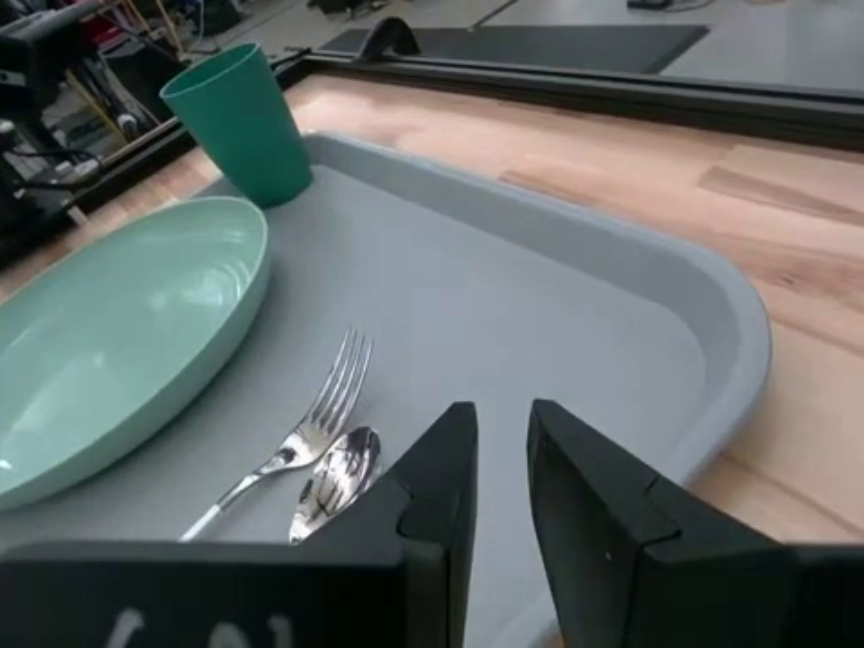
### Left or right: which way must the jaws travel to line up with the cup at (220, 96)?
Left

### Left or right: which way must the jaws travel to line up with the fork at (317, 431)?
Left

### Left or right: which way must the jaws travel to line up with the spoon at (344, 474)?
Left

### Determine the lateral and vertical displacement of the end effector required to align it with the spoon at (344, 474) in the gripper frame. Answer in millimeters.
52 millimeters to the left / 82 millimeters down

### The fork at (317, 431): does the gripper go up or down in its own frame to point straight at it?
Down

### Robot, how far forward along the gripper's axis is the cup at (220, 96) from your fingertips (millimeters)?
324 millimeters

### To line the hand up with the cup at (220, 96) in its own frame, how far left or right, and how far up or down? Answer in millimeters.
163 millimeters to the left / 66 millimeters up

